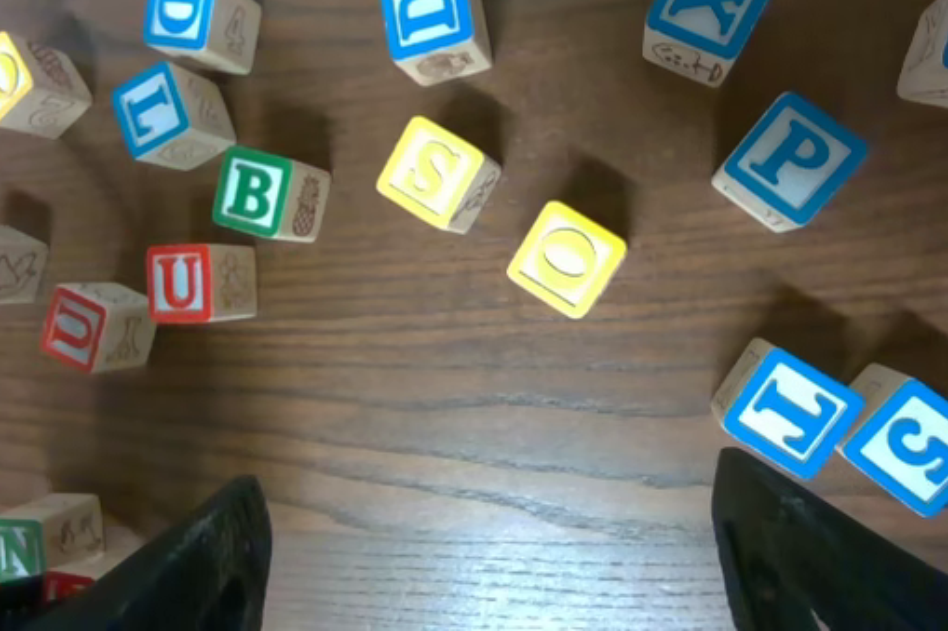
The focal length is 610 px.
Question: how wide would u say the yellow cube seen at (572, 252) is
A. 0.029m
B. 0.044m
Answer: A. 0.029m

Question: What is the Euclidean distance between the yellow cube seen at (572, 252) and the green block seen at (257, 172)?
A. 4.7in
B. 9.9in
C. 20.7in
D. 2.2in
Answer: A. 4.7in

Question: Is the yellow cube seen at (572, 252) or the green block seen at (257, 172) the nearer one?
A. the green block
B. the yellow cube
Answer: B. the yellow cube

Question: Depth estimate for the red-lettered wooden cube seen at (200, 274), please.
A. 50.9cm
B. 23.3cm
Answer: B. 23.3cm

